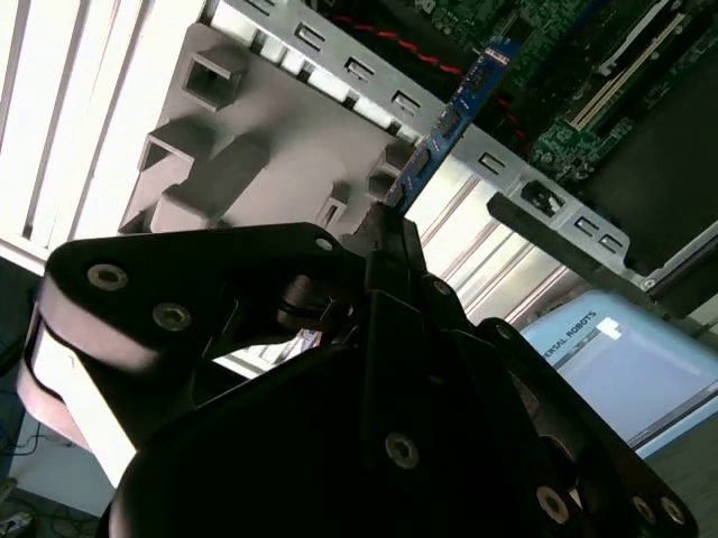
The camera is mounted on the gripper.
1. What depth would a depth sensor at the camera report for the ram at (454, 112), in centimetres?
Depth: 16.0 centimeters.
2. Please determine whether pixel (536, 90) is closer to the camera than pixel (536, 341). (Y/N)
Y
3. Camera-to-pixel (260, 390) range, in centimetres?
Somewhere near 7.3 centimeters.
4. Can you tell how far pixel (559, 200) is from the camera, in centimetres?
Pixel (559, 200) sits about 19.2 centimeters away.
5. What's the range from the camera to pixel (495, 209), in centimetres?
That's 23.5 centimeters.
